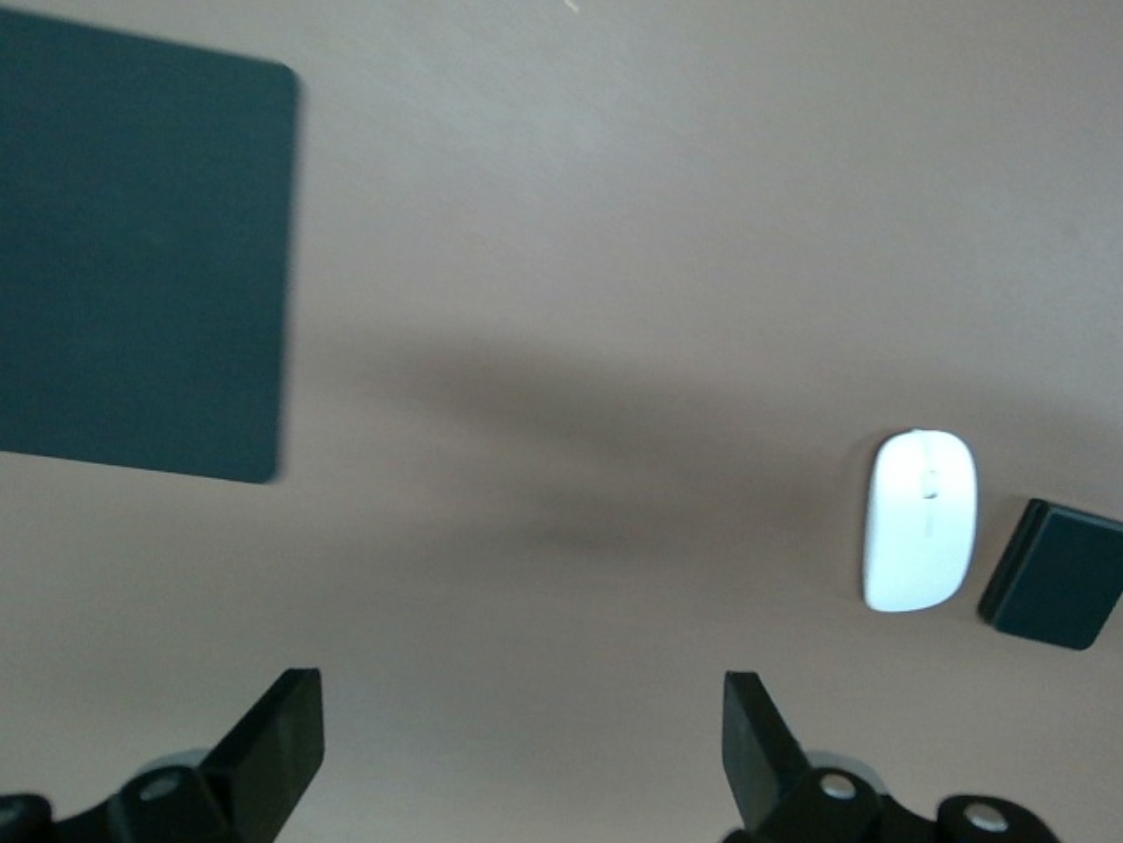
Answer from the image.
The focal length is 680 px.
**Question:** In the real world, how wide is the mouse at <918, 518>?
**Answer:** 6.4 cm.

